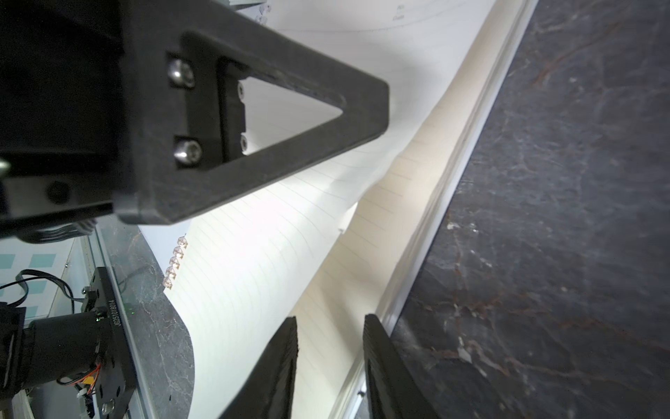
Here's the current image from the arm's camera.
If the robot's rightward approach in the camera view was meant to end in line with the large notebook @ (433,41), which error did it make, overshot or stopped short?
stopped short
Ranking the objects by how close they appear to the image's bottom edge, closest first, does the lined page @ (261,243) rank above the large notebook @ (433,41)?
yes
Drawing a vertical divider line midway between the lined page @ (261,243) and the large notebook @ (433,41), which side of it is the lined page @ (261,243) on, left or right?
left
